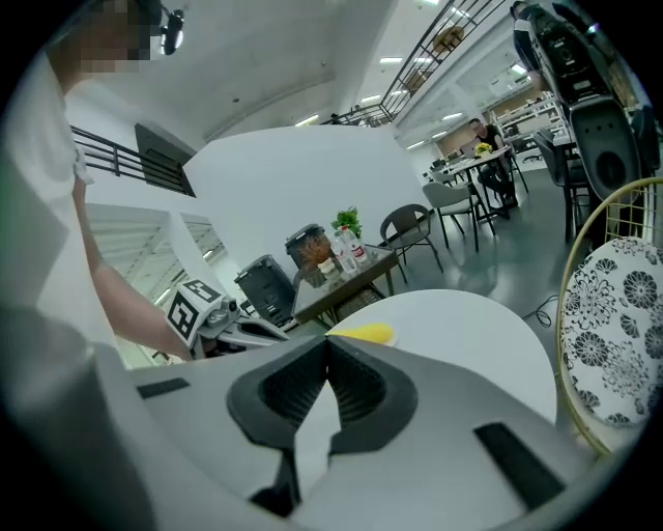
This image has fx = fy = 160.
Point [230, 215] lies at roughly 2482 millimeters from the camera.
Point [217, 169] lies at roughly 2354 millimeters from the camera.
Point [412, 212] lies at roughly 1564 millimeters from the camera.
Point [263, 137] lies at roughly 2342 millimeters from the camera.
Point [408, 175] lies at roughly 2683 millimeters from the camera.
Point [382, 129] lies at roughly 2579 millimeters from the camera.
